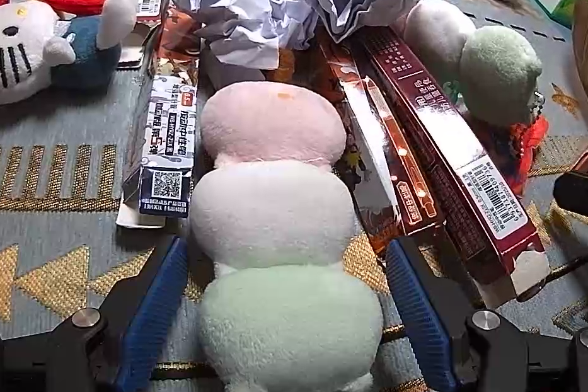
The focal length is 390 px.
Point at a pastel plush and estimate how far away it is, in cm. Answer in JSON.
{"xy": [251, 121], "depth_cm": 13.0}
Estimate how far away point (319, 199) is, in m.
0.12
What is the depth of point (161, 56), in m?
0.16
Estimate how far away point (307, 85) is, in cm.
17.2
